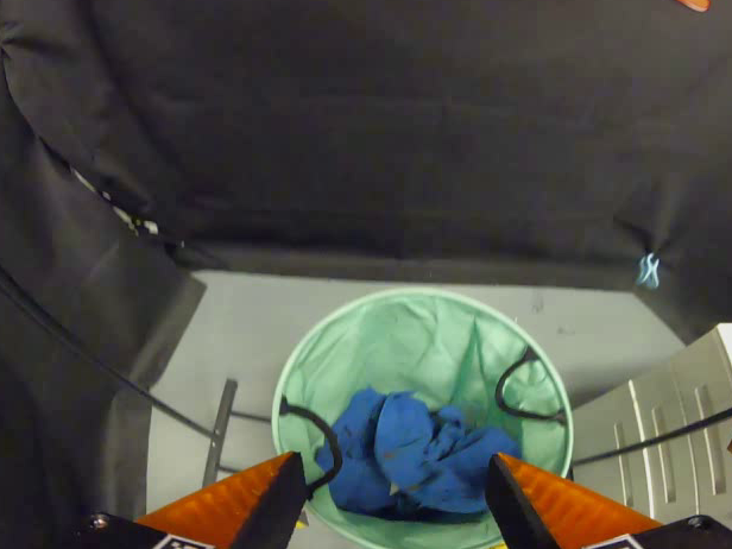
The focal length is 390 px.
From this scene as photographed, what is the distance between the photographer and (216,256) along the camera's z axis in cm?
93.3

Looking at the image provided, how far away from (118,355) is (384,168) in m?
0.752

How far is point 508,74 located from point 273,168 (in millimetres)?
486

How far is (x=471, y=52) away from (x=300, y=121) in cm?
33.0

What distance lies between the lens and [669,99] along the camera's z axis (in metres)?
0.490

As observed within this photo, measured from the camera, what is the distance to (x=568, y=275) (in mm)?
1003

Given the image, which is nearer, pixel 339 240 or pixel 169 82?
pixel 169 82

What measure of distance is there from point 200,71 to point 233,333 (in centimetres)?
68.8

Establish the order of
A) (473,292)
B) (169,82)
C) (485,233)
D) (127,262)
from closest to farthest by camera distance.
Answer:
(169,82) < (127,262) < (485,233) < (473,292)

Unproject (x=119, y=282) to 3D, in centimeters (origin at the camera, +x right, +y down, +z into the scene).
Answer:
(-55.4, 0.8, 72.2)

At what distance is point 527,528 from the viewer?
0.281 feet

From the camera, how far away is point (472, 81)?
1.848 ft

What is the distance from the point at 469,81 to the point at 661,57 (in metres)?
0.390

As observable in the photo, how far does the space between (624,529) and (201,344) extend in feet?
3.174

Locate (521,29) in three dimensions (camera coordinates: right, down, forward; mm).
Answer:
(237, -470, 465)

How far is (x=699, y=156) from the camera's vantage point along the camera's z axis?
1.896ft

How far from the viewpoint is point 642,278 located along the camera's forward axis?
99.9cm

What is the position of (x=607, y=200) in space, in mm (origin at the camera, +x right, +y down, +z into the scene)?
(573, -216, 766)

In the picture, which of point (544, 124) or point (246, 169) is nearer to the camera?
point (544, 124)

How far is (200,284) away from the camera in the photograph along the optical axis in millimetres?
983

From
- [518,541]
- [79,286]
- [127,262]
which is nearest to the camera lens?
[518,541]

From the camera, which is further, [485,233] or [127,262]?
[485,233]

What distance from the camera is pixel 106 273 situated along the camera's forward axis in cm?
68.3
